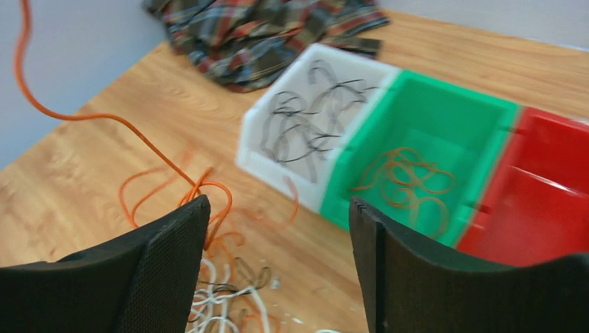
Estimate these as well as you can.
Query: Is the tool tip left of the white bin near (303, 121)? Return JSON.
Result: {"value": true}
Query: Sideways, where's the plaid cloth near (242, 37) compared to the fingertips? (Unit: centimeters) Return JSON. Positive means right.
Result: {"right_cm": -8}
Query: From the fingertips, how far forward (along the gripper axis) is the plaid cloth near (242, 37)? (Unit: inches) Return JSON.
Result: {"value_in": 16}
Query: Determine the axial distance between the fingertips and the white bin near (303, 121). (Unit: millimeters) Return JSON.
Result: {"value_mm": 215}
